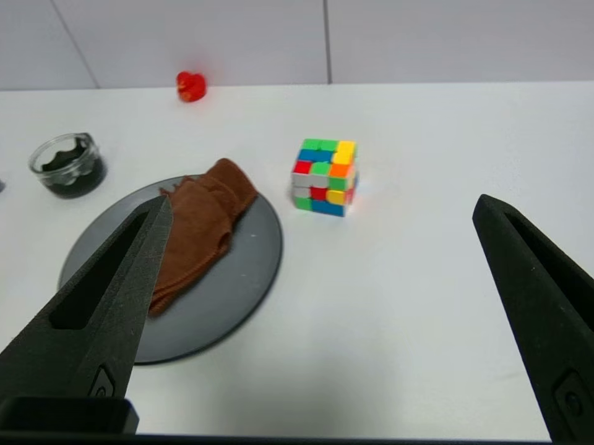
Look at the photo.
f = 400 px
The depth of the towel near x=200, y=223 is 0.388 meters.
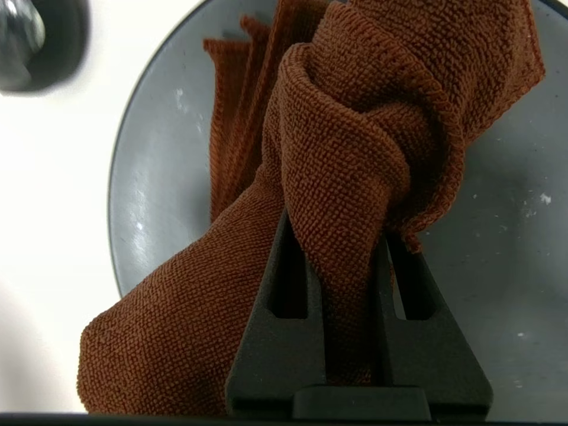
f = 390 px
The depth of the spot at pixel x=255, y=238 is 0.125 meters.
